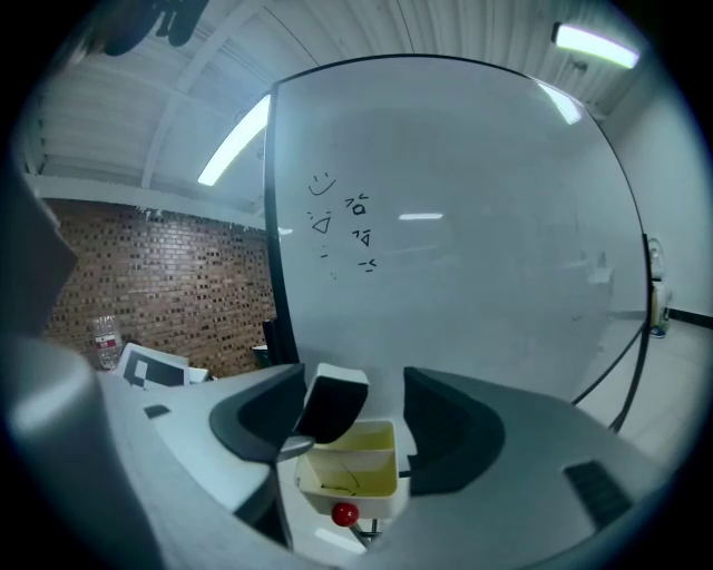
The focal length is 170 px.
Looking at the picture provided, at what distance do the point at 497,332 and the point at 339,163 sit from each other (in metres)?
0.325

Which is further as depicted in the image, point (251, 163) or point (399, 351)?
point (251, 163)

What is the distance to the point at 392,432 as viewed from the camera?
176mm

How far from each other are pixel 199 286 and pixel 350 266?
2.318 meters

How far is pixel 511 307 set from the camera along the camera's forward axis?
180 millimetres

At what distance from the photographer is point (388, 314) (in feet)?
0.659

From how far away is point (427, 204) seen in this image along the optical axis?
7.77 inches

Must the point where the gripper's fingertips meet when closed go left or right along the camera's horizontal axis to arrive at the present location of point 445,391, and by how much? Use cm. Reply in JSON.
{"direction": "right", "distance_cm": 4.6}

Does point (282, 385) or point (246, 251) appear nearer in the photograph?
point (282, 385)

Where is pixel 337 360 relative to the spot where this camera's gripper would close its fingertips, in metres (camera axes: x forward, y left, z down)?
(0.102, 0.018, 0.048)

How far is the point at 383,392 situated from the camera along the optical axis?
19.8 cm

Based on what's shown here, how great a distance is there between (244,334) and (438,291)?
253.1 centimetres

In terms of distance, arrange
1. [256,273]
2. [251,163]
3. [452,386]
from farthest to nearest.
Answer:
[256,273] → [251,163] → [452,386]

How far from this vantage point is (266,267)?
257.9 cm

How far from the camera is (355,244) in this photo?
0.682 feet

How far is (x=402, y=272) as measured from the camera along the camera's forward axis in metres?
0.200

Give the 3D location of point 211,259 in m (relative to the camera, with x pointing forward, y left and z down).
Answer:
(1.761, 1.869, -0.308)

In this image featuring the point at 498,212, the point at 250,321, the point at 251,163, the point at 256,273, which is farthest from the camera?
the point at 256,273

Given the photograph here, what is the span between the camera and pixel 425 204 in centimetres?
19.8

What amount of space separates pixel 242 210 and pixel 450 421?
3148mm

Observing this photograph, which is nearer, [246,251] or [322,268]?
[322,268]

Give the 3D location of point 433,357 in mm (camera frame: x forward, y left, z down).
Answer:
(192, -99, 94)

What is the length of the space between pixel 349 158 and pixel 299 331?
0.256m

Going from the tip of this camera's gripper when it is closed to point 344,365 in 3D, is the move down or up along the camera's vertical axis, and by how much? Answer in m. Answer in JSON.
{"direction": "down", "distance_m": 0.055}

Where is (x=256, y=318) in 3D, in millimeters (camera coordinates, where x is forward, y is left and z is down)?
(2238, 1461, 520)

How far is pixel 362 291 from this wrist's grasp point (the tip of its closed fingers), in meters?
0.109

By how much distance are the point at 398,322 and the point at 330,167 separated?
0.235m
